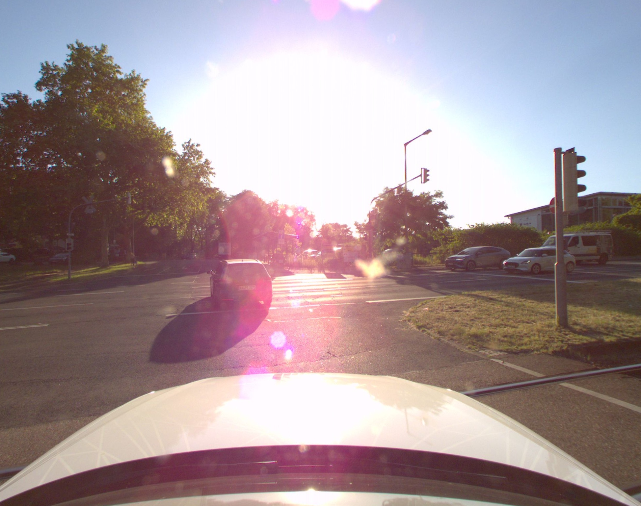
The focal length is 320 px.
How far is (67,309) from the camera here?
1032 cm

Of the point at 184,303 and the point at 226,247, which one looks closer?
the point at 184,303

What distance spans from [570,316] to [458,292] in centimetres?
537

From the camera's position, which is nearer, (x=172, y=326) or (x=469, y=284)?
(x=172, y=326)

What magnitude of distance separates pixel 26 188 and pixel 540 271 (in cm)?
3733

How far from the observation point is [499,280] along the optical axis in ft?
55.2

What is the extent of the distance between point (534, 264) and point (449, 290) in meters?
8.69

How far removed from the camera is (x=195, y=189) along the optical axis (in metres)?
34.9

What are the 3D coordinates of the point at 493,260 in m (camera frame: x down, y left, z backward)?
(0.52, -11.84, -23.24)

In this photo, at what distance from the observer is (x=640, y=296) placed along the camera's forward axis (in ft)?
32.8

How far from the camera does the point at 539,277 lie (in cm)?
1762

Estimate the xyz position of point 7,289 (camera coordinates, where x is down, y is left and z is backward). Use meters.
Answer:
(2.27, 19.56, -18.30)

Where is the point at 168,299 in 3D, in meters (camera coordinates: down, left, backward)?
(1.81, 6.01, -12.06)

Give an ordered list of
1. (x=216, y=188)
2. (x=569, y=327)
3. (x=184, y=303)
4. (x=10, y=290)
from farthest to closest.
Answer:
(x=216, y=188), (x=10, y=290), (x=184, y=303), (x=569, y=327)

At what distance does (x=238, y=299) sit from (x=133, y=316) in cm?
300

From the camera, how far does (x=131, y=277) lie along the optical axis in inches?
1014

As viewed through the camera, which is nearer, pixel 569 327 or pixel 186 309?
pixel 569 327

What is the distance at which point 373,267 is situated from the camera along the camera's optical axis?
2797cm

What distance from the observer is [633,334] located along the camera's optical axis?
19.9ft

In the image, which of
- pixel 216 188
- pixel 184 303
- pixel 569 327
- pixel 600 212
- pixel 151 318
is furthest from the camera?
pixel 600 212

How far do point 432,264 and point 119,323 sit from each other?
2639 centimetres

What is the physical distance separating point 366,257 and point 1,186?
30.1 m

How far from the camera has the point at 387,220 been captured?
26.6m
